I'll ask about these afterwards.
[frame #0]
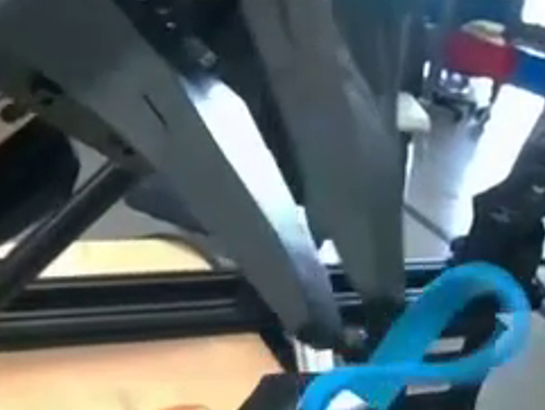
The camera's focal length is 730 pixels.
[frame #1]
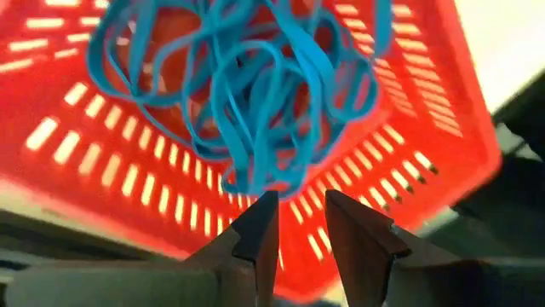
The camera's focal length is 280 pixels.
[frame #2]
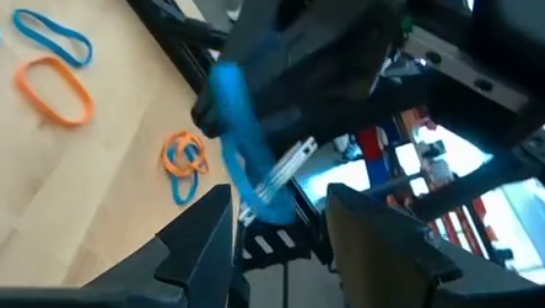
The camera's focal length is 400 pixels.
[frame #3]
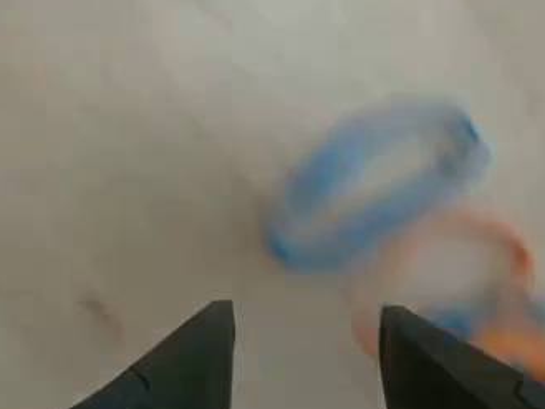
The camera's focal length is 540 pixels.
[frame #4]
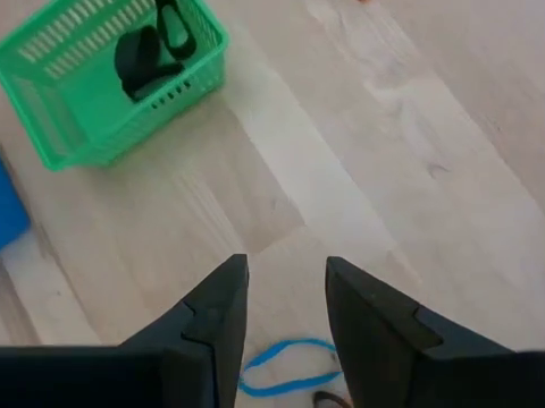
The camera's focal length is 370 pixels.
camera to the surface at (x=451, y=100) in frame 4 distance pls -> about 27.1 cm
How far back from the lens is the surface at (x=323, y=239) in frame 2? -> about 71.8 cm
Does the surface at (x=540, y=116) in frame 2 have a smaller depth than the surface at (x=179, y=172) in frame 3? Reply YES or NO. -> YES
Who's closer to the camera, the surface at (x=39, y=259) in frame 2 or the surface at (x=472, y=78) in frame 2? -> the surface at (x=472, y=78) in frame 2
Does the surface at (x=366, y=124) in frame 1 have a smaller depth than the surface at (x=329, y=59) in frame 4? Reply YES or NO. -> YES
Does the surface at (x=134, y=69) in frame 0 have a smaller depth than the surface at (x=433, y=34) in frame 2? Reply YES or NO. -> YES
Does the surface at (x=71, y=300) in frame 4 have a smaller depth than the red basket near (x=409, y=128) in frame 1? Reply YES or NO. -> NO
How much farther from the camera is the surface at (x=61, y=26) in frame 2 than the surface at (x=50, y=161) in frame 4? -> 8.2 cm
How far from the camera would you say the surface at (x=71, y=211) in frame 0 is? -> about 46.6 cm
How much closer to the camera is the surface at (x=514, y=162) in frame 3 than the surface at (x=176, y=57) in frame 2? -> 29.5 cm
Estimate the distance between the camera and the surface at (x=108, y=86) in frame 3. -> about 17.3 cm
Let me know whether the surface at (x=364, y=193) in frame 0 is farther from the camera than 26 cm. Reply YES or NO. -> NO
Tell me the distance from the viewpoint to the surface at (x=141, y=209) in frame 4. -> about 29.1 cm
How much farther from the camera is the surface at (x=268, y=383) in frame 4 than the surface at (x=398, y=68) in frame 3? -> 8.1 cm
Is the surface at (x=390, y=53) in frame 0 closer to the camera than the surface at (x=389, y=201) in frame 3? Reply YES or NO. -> YES
